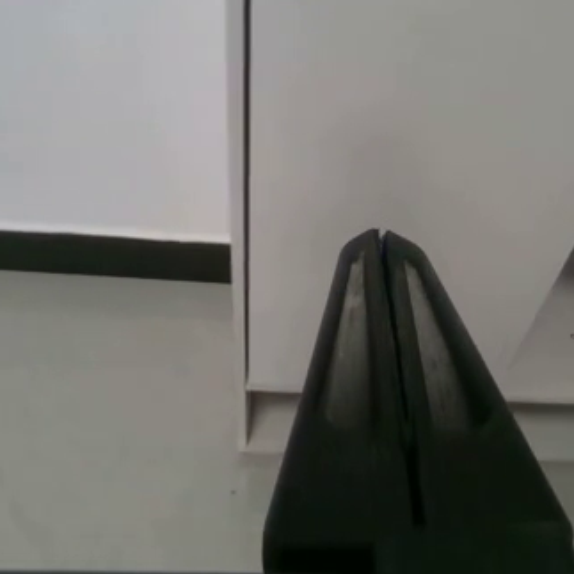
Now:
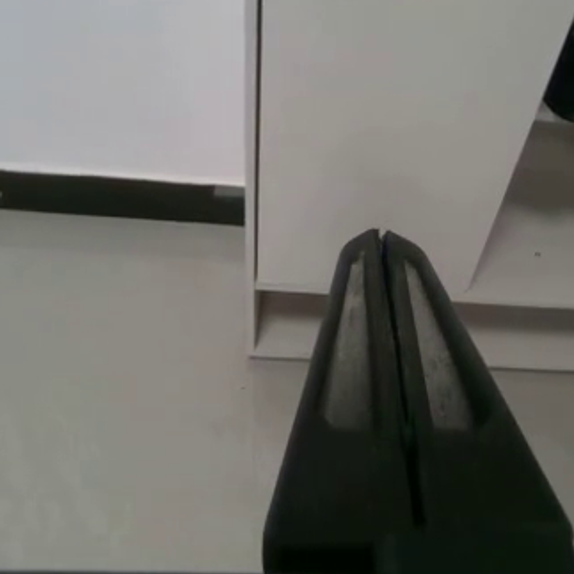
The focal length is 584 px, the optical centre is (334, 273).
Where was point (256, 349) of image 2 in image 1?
[249, 445]
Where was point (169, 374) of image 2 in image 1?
[147, 476]
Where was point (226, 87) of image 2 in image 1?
[214, 139]
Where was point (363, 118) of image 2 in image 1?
[377, 218]
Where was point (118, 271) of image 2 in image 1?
[92, 343]
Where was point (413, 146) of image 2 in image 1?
[439, 248]
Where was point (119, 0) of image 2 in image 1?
[87, 43]
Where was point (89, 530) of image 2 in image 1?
out of view
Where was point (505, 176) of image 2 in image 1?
[550, 277]
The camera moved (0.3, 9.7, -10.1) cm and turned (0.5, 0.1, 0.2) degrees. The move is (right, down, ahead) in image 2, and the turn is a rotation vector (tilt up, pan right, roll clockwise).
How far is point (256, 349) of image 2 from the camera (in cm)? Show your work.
Match in image 1: (249, 445)
Lens distortion: small
With the camera's turn undone = (249, 445) rotated by (-0.5, -0.1, -0.2) degrees = (248, 451)
Parallax in y = 451 - 349 = 102 px
Pixels from centre = 451 - 273 = 178 px
Depth = (focal length · move down - pixels from centre · move ahead) / parallax = (584 · 9.7 - 178 · (-10.1)) / 102 = (5664.8 - (-1797.8)) / 102 = 7462.6 / 102 = 73.2 cm
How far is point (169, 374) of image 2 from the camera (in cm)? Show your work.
Match in image 1: (147, 476)
Lens distortion: small
With the camera's turn undone = (147, 476) rotated by (-0.5, -0.1, -0.2) degrees = (146, 483)
Parallax in y = 483 - 374 = 109 px
Pixels from centre = 483 - 273 = 210 px
Depth = (focal length · move down - pixels from centre · move ahead) / parallax = (584 · 9.7 - 210 · (-10.1)) / 109 = (5664.8 - (-2121)) / 109 = 7785.8 / 109 = 71.4 cm
